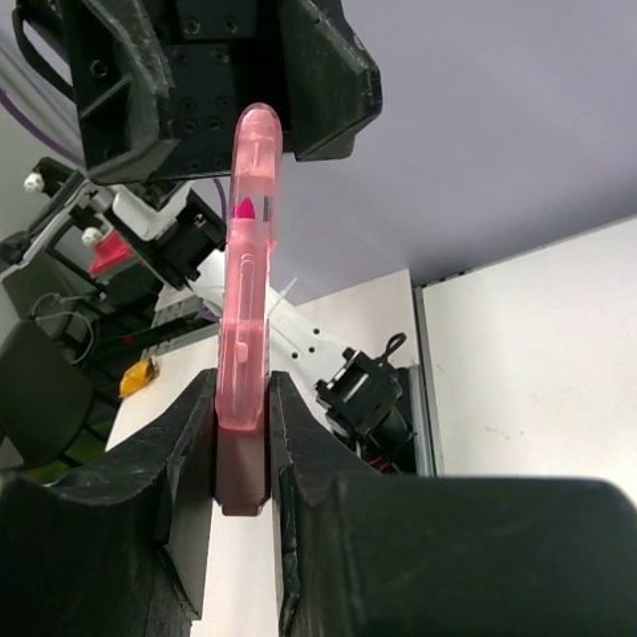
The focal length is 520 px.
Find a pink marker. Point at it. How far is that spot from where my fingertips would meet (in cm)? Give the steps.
Where the fingertips would meet: at (244, 381), depth ≈ 14.9 cm
Pink marker: at (255, 186), depth ≈ 13.2 cm
Forward = object depth - fingertip depth = 13.2 - 14.9 = -1.7 cm
Right of the fingertips ≈ 0.3 cm
Down from the fingertips ≈ -5.2 cm
Distance = √(forward² + right² + down²) = √((-1.7)² + 0.3² + (-5.2)²) = 5.5 cm
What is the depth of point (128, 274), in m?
1.841
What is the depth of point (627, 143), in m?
0.638
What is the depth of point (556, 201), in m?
0.706
